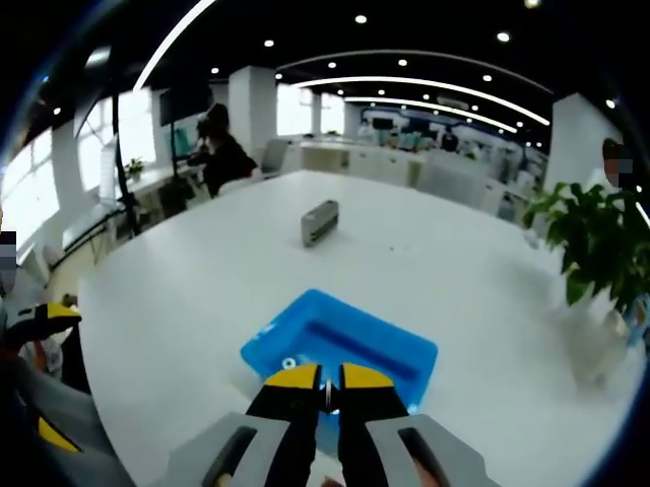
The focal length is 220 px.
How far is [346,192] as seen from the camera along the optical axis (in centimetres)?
78.9

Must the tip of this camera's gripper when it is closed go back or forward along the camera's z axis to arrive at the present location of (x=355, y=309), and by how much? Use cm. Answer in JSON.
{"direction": "forward", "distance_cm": 11.4}

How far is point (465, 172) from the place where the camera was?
111.5 cm

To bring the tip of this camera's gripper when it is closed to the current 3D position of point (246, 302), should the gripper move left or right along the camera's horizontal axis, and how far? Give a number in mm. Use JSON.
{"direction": "left", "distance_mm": 128}

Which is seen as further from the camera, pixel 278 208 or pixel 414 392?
pixel 278 208

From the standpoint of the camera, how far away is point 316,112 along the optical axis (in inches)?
179.30

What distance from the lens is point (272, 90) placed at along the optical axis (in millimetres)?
2834

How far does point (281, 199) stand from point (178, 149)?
3.985 ft

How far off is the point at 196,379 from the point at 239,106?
3798mm

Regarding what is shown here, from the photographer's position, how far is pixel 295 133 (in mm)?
4380

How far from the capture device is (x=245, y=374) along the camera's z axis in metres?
0.213

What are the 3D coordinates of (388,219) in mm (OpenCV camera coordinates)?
(172, -115, 584)

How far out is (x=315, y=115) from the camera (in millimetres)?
4595

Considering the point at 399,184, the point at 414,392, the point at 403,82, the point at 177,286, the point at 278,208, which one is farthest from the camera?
the point at 403,82

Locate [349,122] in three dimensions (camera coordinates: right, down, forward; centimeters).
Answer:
(62.1, -380.5, 503.8)

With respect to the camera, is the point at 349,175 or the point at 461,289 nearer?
the point at 461,289

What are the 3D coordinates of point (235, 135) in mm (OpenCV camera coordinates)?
(-1542, -2094, 2934)

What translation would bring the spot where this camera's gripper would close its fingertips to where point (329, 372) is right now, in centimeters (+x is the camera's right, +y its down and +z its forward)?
(-0.1, 6.7, 9.7)

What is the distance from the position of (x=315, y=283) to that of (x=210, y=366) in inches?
8.20

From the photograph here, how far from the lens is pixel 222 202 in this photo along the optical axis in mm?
693

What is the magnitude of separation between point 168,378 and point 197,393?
0.051 m

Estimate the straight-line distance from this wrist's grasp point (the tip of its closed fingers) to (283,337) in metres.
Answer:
0.129

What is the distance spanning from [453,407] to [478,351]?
10.1 centimetres

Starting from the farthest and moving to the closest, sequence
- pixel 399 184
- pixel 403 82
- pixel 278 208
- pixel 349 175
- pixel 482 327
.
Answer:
pixel 403 82 → pixel 349 175 → pixel 399 184 → pixel 278 208 → pixel 482 327

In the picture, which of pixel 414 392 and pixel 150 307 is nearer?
pixel 414 392

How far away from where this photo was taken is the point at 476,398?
176 mm

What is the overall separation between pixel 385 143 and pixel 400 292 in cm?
487.6
